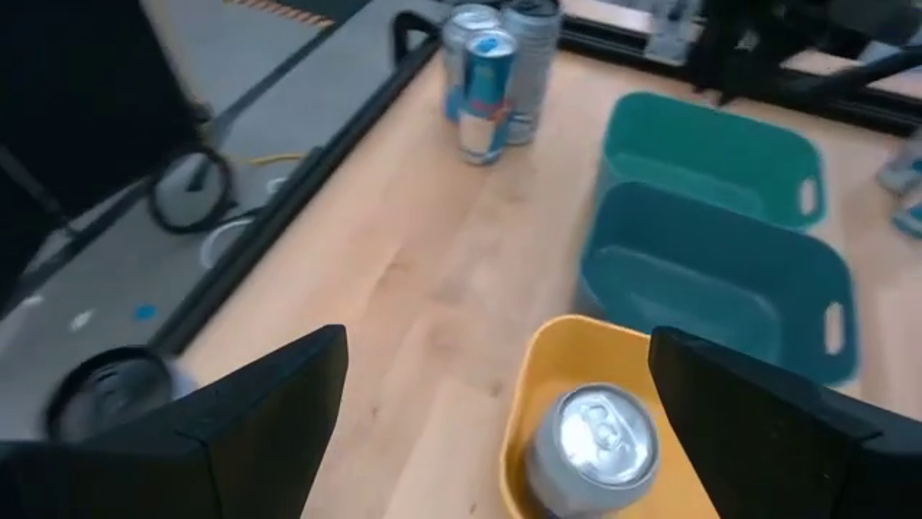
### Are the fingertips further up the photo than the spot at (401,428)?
Yes.

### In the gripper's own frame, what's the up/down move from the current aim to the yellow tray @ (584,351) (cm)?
12.9 centimeters down.

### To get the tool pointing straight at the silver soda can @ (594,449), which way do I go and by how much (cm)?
5.5 centimeters to the right and 11.2 centimeters down.

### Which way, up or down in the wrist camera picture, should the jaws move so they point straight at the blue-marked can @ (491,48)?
Up.

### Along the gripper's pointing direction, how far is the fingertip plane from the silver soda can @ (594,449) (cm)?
9.3 centimeters.

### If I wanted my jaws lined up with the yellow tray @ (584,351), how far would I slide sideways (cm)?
8.0 centimeters to the right.

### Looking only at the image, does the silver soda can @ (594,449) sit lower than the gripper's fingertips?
Yes.

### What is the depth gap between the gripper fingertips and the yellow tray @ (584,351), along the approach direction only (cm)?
21.8 centimeters.

